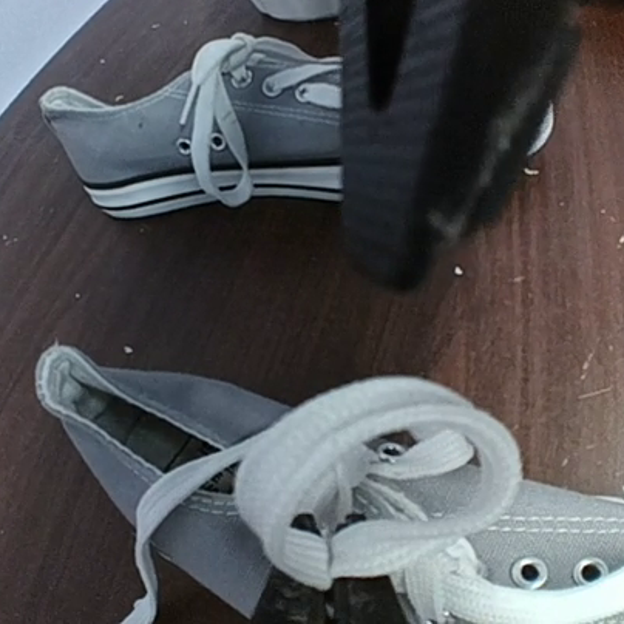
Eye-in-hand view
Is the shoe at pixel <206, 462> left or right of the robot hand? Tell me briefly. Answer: Left!
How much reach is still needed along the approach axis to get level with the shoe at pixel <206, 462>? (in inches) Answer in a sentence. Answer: That'd be 1.1in.
